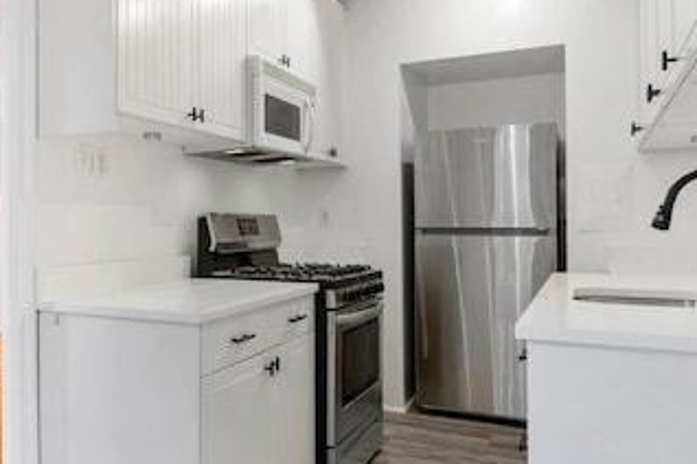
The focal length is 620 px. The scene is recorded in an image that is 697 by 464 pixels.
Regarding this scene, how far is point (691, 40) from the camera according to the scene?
155cm

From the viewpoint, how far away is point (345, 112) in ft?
13.3

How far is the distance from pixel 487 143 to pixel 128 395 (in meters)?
2.68

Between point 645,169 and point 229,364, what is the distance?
105 inches

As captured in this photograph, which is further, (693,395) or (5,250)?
(5,250)

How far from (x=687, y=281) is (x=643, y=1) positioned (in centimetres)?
118

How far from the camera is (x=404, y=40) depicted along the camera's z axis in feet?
13.1

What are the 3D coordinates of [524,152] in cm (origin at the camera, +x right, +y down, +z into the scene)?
(95, -46, 382)

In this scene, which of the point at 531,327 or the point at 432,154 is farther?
the point at 432,154

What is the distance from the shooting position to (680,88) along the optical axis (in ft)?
5.94

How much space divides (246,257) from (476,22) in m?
1.98

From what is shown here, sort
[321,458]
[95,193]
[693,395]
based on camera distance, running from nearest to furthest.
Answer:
[693,395], [95,193], [321,458]

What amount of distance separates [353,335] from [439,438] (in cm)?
102

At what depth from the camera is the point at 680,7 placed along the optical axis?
68.0 inches

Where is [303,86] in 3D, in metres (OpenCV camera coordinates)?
(-0.25, -0.77, 3.28)

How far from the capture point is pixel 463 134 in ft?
12.8

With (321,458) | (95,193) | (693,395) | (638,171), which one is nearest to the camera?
(693,395)

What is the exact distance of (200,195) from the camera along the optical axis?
3023 millimetres

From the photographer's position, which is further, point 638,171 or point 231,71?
point 638,171

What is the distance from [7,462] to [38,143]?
108 cm

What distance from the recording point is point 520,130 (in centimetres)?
382

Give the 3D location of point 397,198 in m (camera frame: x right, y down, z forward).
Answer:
(0.27, -0.22, 4.01)

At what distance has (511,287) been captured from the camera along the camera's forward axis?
3847 mm
